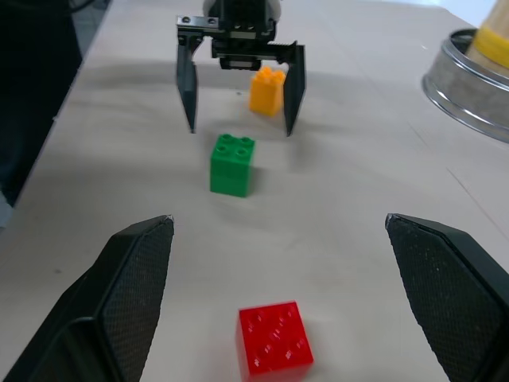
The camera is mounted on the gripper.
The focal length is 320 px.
Operator: Need to know how long the green studded plastic cube at pixel [232, 154] is before moving on. In centimeters, please. Roughly is fine. Answer in JSON.
Robot: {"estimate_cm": 4}
Operator: I'd like to know the width of the green studded plastic cube at pixel [232, 154]. In centimeters, please. Roughly is fine. Answer in JSON.
Robot: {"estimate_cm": 3}
Operator: Estimate how far the green studded plastic cube at pixel [232, 154] lies from the red studded plastic cube at pixel [274, 353] in the physical scene. In centimeters, please. Roughly is fine. Answer in JSON.
Robot: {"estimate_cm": 14}
